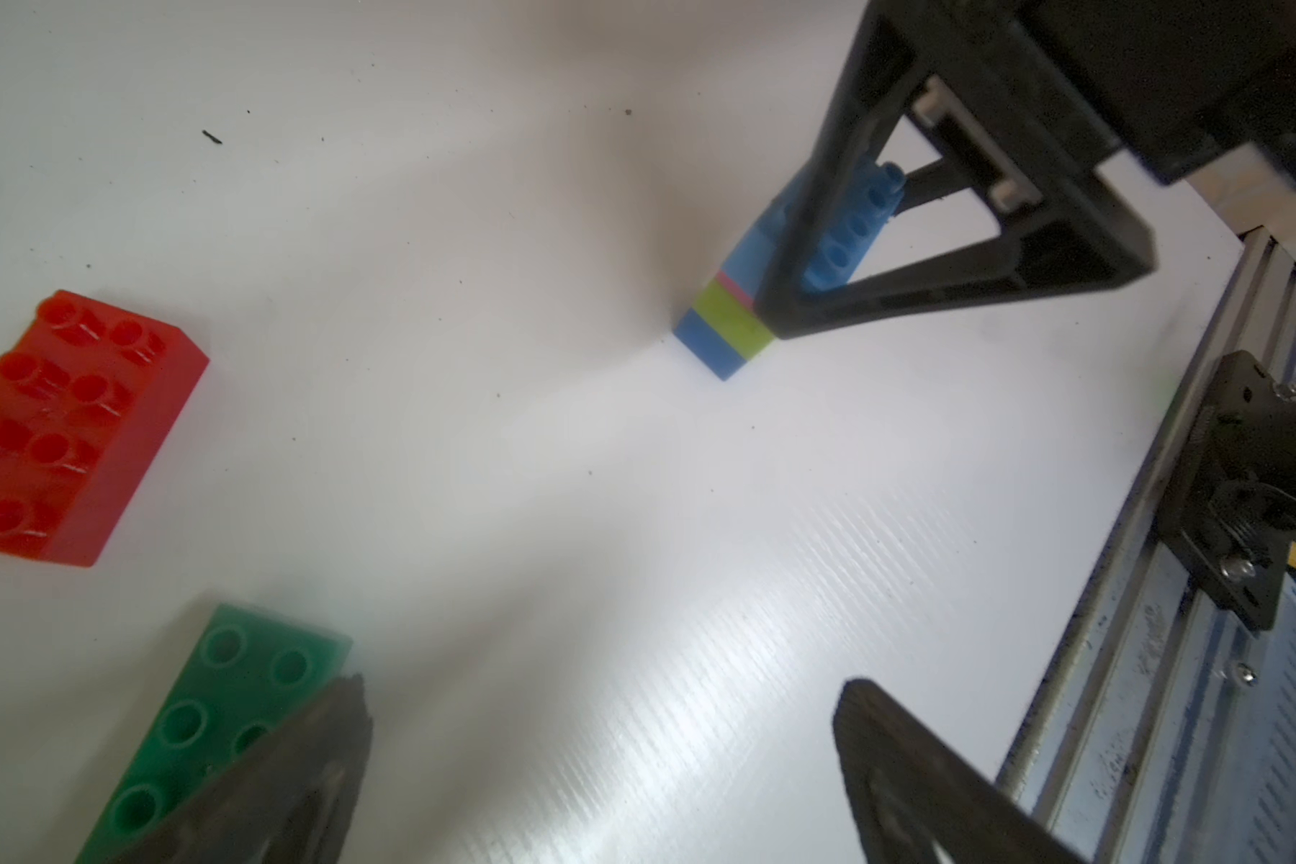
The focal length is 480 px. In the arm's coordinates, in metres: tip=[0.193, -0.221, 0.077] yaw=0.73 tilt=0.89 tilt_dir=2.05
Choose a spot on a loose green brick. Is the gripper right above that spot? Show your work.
Loose green brick: at (214, 718)
Spot straight below the gripper: (542, 679)
Error right in the picture ≈ -0.082 m
Error up in the picture ≈ -0.005 m
Picture right, in the arm's axes = (cos(yaw), sin(yaw)) = (cos(0.73), sin(0.73)) = (0.745, 0.667)
Picture up, in the arm's axes = (-sin(yaw), cos(yaw)) = (-0.667, 0.745)
Move = error right × picture right + error up × picture up = -0.082 × (0.745, 0.667) + (-0.005) × (-0.667, 0.745) = (-0.058, -0.058) m
New position = tip + move = (0.193, -0.221) + (-0.058, -0.058) = (0.135, -0.279) m
Distance to move = √((-0.058)² + (-0.058)²) = 0.082 m
Lined up (within 0.02 m)? 0.082 ≥ 0.02, so no
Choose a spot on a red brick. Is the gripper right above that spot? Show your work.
Red brick: at (55, 425)
Spot straight below the gripper: (542, 679)
Error right in the picture ≈ -0.132 m
Error up in the picture ≈ 0.059 m
Picture right, in the arm's axes = (cos(yaw), sin(yaw)) = (cos(0.73), sin(0.73)) = (0.745, 0.667)
Picture up, in the arm's axes = (-sin(yaw), cos(yaw)) = (-0.667, 0.745)
Move = error right × picture right + error up × picture up = -0.132 × (0.745, 0.667) + 0.059 × (-0.667, 0.745) = (-0.138, -0.044) m
New position = tip + move = (0.193, -0.221) + (-0.138, -0.044) = (0.055, -0.265) m
Distance to move = √((-0.138)² + (-0.044)²) = 0.145 m
Lined up (within 0.02 m)? 0.145 ≥ 0.02, so no
